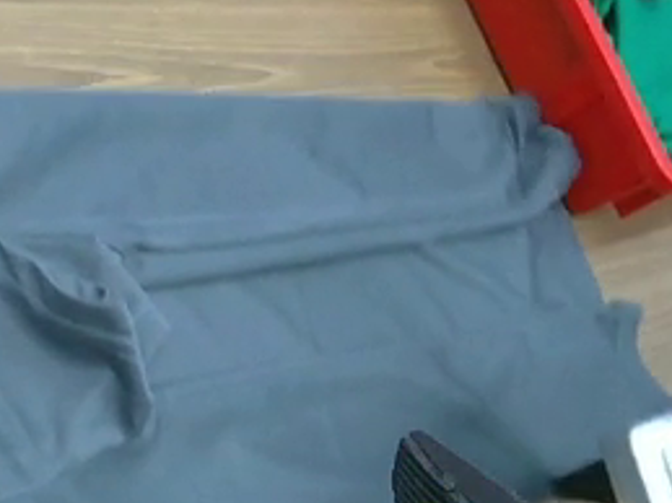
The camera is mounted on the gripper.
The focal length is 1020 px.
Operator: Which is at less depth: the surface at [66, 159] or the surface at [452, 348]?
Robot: The surface at [66, 159].
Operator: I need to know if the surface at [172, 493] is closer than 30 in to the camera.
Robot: Yes.
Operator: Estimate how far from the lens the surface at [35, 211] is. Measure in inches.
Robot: Approx. 16.4 in.
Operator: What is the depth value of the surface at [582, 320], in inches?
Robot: Approx. 25.6 in.
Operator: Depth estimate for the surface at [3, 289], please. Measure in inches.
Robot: Approx. 15.4 in.
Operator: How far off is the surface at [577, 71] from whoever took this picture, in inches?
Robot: Approx. 26.1 in.
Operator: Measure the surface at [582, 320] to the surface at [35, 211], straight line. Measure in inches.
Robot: Approx. 14.5 in.
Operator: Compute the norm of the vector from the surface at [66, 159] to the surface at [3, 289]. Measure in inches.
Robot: Approx. 2.9 in.
